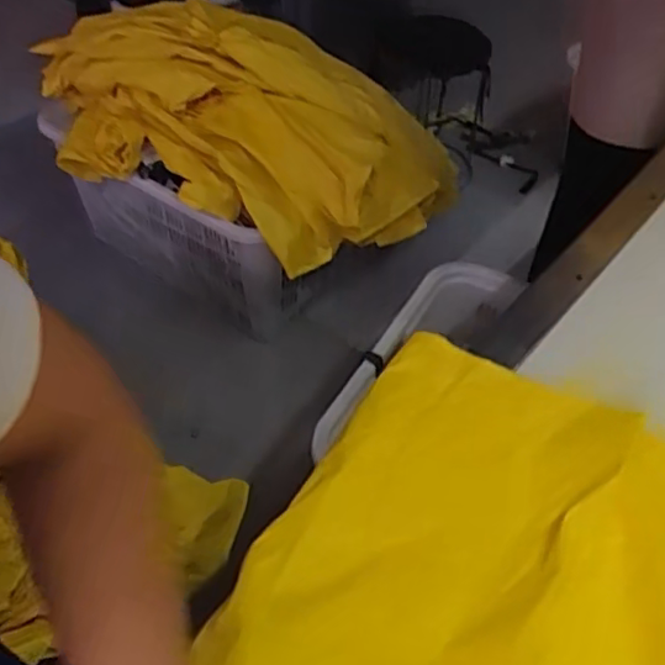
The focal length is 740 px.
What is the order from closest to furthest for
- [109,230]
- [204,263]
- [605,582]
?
[605,582] < [204,263] < [109,230]

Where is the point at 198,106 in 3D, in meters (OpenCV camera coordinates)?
(-0.295, -0.496, 1.615)

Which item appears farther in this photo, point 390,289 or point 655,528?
point 390,289

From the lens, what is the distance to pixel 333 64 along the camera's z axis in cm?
164.2

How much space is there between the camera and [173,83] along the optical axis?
159.9 centimetres

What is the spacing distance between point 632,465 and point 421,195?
3.497ft

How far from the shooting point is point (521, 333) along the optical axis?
2.611ft

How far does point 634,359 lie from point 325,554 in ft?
1.842

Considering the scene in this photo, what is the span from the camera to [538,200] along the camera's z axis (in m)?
2.440

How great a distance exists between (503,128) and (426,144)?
1054mm

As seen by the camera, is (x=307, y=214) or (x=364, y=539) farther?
(x=307, y=214)

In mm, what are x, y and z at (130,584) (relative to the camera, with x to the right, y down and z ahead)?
(-103, 128, 379)

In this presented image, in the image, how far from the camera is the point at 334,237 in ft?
5.187

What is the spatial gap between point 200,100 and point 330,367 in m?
0.763

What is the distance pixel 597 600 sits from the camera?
0.553 metres

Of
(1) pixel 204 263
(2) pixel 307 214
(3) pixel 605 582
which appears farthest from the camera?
(1) pixel 204 263

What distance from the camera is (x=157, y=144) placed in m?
1.600

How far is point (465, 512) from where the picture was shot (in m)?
0.604

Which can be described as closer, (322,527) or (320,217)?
(322,527)

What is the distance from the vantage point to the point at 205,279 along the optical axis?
1825 millimetres

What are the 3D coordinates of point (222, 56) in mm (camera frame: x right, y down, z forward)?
(-238, -599, 1594)

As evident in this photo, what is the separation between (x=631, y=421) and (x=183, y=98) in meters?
1.255

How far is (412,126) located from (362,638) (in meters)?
1.381
